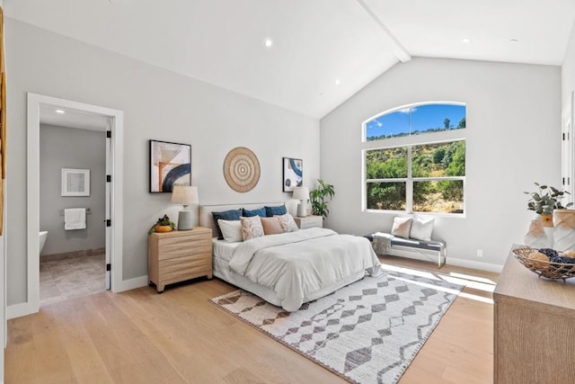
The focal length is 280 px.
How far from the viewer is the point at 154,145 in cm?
383

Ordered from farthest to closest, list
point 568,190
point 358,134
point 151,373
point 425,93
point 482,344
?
point 358,134 → point 425,93 → point 568,190 → point 482,344 → point 151,373

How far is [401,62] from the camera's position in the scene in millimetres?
5379

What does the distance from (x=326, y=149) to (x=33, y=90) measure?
5120mm

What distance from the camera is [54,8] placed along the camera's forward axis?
2.87m

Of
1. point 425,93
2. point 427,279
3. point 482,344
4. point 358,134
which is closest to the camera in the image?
point 482,344

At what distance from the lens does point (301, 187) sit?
19.1 ft

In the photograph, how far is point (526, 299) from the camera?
101 cm

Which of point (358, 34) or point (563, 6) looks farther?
point (358, 34)

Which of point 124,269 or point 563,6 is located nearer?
point 563,6

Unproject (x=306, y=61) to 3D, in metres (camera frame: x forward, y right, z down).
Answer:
(4.70, 0.33, -2.20)

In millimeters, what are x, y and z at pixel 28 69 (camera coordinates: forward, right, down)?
(2930, -2721, -1283)

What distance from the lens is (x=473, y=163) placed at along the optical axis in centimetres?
461

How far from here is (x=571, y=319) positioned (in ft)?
3.06

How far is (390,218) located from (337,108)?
272 cm

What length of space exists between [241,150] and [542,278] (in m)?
4.36

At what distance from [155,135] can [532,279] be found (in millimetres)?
4109

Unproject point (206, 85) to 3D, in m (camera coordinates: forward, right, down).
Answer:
(4.44, -1.29, -1.69)

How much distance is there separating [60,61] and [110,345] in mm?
3049

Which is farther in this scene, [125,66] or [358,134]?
[358,134]

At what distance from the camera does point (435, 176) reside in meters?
5.15

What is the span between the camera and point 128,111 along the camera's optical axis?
3.63 meters

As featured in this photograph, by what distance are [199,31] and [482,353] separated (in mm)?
4520
